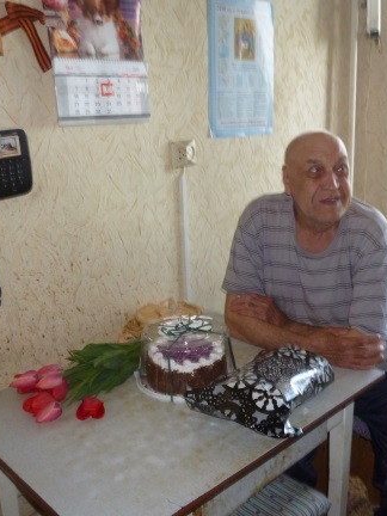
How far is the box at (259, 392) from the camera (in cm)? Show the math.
Endpoints: (187, 390), (323, 390)
Real span ≈ 33.3 cm
Span in the image = 323 − 187 = 136 px
Focal length ≈ 560 px
Depth = focal length × real span / span in the image = 560 × 33.3 / 136 = 137.1 cm
